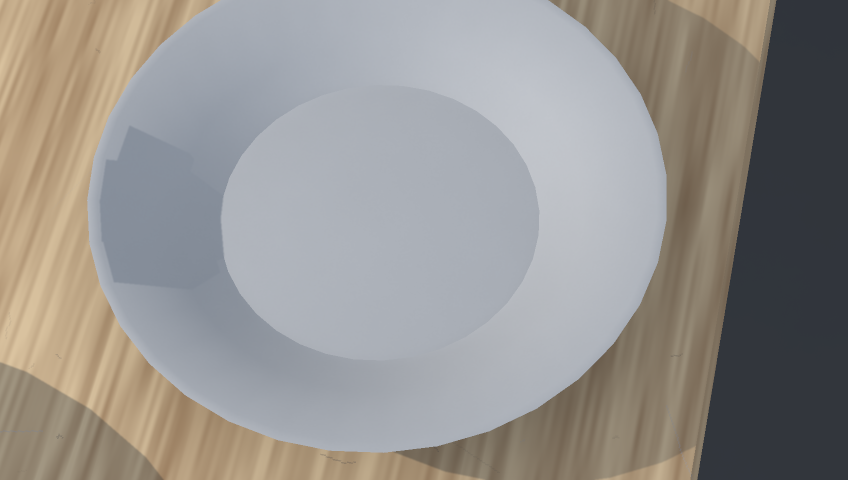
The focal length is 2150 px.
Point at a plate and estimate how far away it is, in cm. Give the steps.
Location: (377, 214)
Opposite edges: (89, 226), (664, 226)
Size in the image = 664 - 89 = 575 px
True size ≈ 17.1 cm
Distance = focal length × true size / size in the image = 2150 × 17.1 / 575 = 63.9 cm
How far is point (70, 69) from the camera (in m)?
0.695
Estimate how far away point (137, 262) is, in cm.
63.9
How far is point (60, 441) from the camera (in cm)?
62.8
